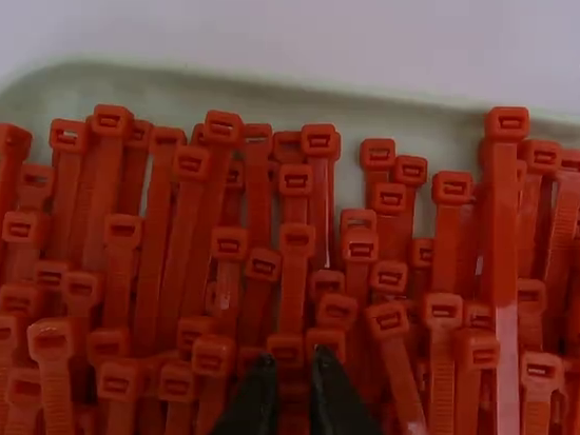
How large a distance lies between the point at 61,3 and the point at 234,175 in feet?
0.25

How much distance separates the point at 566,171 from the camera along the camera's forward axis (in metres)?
0.11

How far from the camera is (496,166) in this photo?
0.338 ft

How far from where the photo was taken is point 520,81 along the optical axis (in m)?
0.12

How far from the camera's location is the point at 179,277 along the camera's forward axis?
0.345 feet

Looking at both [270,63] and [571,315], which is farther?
[270,63]

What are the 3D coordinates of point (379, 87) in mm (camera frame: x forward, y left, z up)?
(113, -24, 36)

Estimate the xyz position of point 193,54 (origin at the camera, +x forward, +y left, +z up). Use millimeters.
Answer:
(122, 29, 49)

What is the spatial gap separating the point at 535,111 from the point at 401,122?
0.119 feet

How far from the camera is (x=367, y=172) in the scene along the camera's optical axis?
11.5 cm

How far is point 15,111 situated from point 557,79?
15.8cm

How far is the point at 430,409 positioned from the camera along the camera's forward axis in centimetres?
9.6

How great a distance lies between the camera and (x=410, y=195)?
0.373ft

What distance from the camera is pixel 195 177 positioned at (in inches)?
4.19

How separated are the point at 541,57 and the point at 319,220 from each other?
88mm

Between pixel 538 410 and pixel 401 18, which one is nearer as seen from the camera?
pixel 538 410

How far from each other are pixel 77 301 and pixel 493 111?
0.370ft

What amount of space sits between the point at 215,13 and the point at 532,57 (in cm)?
9.8

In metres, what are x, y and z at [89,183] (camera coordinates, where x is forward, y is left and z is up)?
(0.110, 0.054, 0.009)

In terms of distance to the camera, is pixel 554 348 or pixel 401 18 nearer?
pixel 554 348

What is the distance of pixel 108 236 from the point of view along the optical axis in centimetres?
10.6
